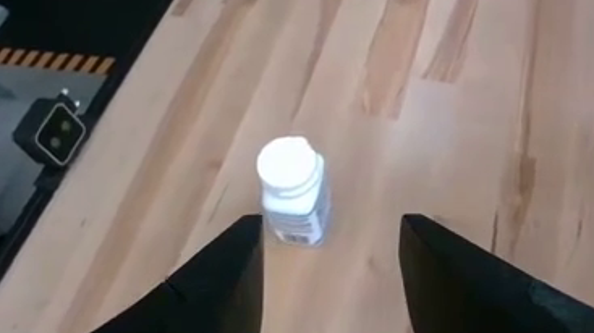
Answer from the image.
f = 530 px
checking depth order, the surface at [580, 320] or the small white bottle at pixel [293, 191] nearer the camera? the surface at [580, 320]
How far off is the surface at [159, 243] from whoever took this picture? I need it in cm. 42.3cm
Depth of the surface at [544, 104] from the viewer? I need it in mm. 430mm
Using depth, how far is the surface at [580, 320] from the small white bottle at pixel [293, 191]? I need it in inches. 10.8in
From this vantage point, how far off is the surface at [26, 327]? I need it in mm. 404mm
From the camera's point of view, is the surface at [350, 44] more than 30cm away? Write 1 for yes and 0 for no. 1
